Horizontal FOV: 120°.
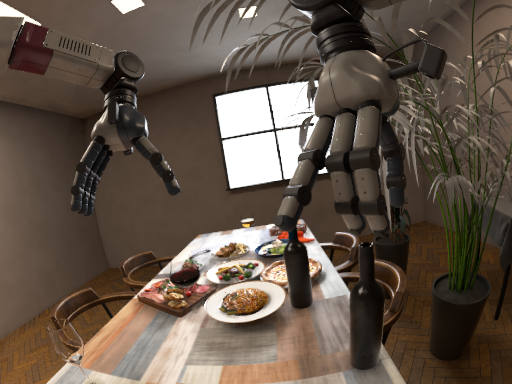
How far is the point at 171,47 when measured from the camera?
7.223ft

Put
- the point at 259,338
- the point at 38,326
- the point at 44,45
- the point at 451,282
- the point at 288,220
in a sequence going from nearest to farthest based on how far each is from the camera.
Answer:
the point at 288,220 < the point at 44,45 < the point at 259,338 < the point at 451,282 < the point at 38,326

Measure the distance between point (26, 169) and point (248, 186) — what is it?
3098mm

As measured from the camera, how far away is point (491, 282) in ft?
4.176

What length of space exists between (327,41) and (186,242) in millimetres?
3624

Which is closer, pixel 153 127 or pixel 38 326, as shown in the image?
pixel 38 326

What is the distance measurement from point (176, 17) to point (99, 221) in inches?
134.94

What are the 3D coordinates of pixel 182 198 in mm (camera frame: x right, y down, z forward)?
(-1077, 95, 3459)

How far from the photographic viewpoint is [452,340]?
0.816 metres

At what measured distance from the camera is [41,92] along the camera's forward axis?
2021 millimetres

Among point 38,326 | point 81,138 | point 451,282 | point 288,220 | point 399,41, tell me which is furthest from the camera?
point 81,138

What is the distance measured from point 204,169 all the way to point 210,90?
1162mm

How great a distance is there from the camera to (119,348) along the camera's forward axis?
22.49 inches

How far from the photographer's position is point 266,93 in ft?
10.645

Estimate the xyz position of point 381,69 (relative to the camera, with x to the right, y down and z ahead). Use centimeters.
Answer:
(10.8, -10.5, 17.1)

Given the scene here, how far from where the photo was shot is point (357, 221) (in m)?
0.184

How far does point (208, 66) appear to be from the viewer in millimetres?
2901

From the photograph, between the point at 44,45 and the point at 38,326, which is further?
the point at 38,326

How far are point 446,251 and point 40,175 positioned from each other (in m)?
5.188

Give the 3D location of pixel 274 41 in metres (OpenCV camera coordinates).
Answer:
(0.218, -1.777, 2.495)

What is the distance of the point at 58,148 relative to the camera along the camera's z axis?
2.800 m

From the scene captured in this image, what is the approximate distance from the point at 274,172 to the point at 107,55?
3.072 metres

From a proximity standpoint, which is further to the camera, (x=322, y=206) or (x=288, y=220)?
(x=322, y=206)
